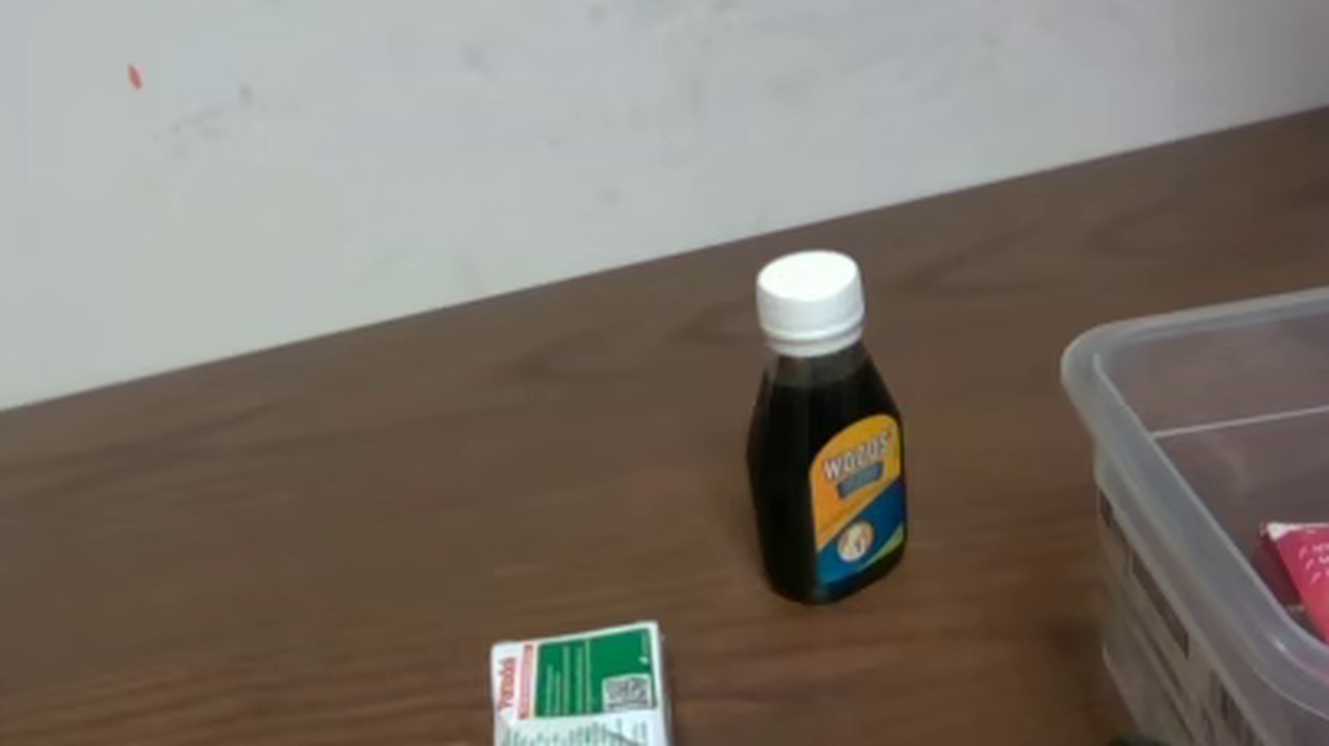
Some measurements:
width across the small dark bottle = 44 millimeters
range to the small dark bottle = 315 millimeters
